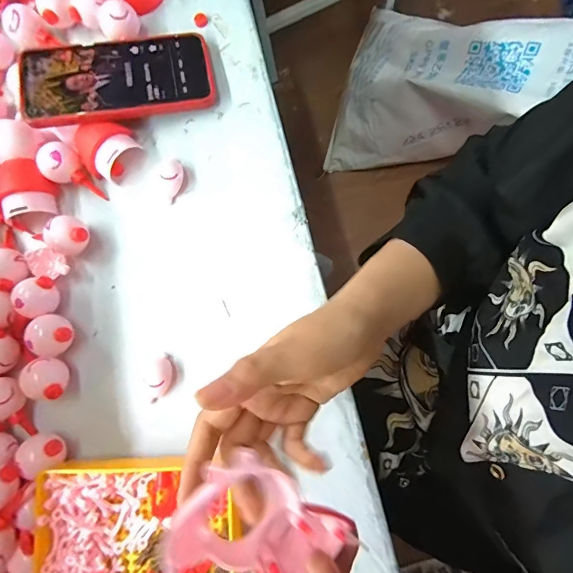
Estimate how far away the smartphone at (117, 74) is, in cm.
34.9
